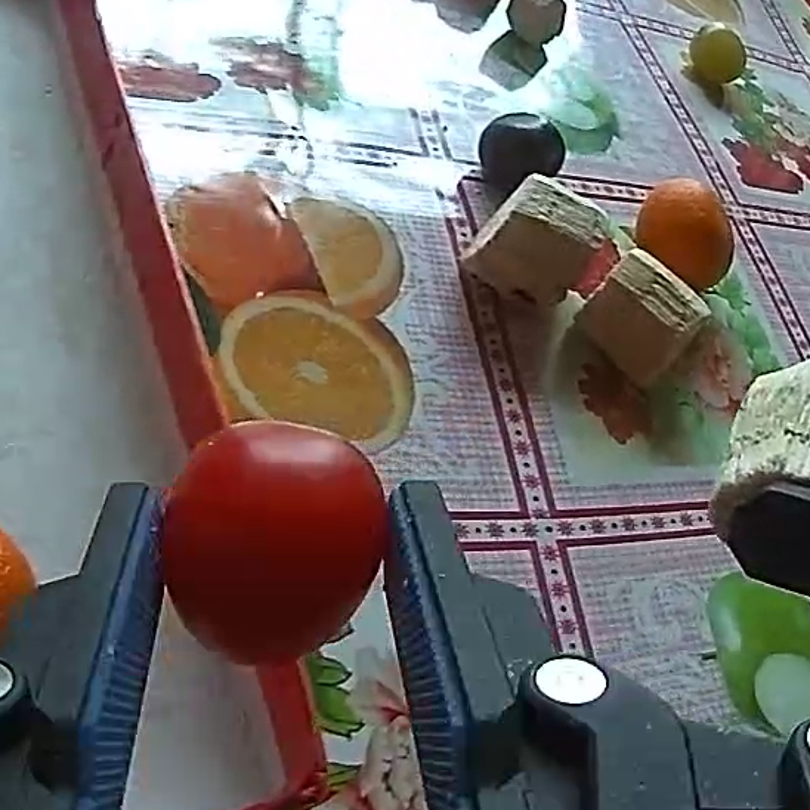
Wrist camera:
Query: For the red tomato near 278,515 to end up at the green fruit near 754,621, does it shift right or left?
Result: Right
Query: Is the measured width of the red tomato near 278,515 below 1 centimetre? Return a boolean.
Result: False
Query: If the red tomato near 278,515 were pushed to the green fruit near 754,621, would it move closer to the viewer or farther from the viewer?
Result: Farther
